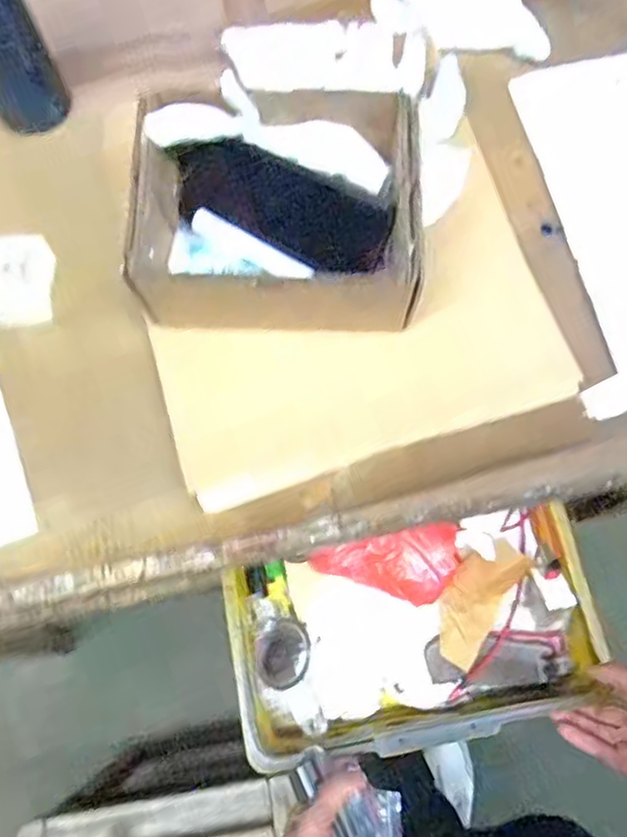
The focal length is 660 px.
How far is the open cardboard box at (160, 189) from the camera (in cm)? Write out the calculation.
Endpoints: (129, 210), (422, 210)
Real size ≈ 21.9 cm
Size in pixels = 422 − 129 = 293 px
Depth = focal length × real size / size in pixels = 660 × 21.9 / 293 = 49.3 cm
